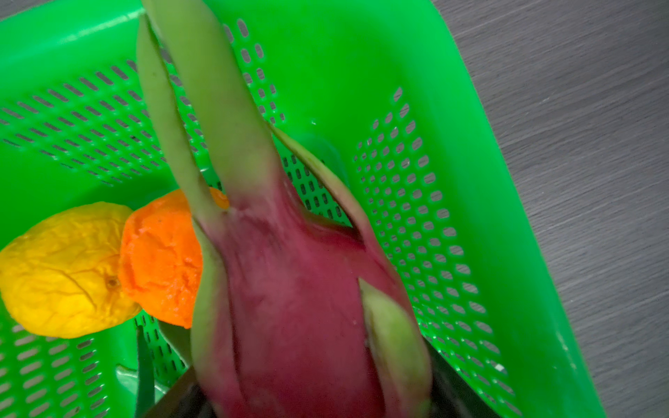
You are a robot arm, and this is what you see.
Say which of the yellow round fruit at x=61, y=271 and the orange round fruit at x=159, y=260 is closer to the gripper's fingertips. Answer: The orange round fruit.
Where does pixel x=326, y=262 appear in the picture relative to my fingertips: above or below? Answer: Above.
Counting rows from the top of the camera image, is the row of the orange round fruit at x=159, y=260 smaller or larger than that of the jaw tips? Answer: Smaller.
